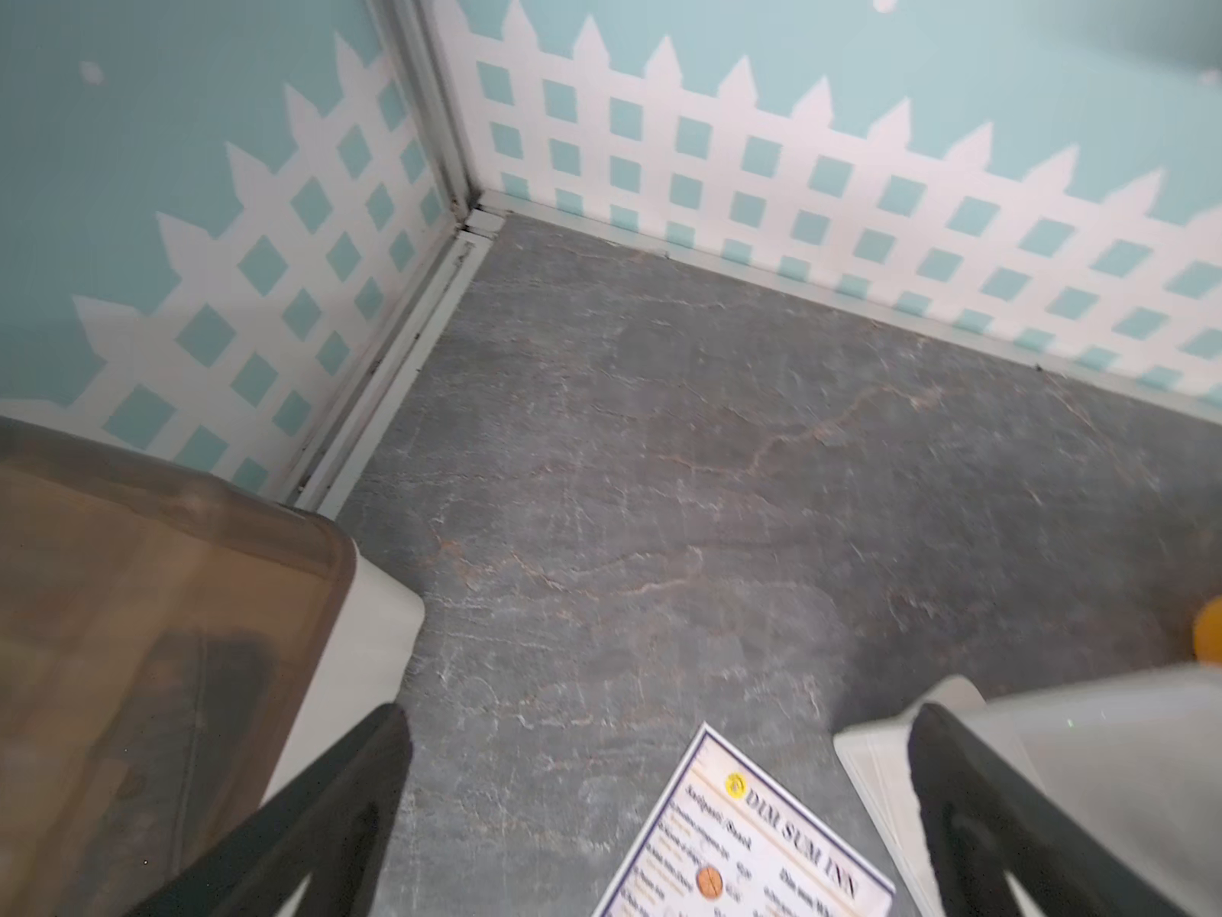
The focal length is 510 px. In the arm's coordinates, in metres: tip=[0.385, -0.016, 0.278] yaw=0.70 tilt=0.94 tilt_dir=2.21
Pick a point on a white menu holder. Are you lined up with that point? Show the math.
White menu holder: pixel (1145, 779)
Spot straight below the gripper: (617, 728)
Offset right in the image ≈ 0.192 m
Offset up in the image ≈ -0.016 m
Image right, in the arm's axes = (cos(yaw), sin(yaw)) = (cos(0.70), sin(0.70)) = (0.765, 0.644)
Image up, in the arm's axes = (-sin(yaw), cos(yaw)) = (-0.644, 0.765)
Move = offset right * image right + offset up * image up = 0.192 * (0.765, 0.644) + (-0.016) * (-0.644, 0.765) = (0.157, 0.111) m
New position = tip + move = (0.385, -0.016) + (0.157, 0.111) = (0.542, 0.095) m
Distance to move = sqrt(0.157^2 + 0.111^2) = 0.192 m
Lined up (within 0.02 m)? 0.192 >= 0.02, so no
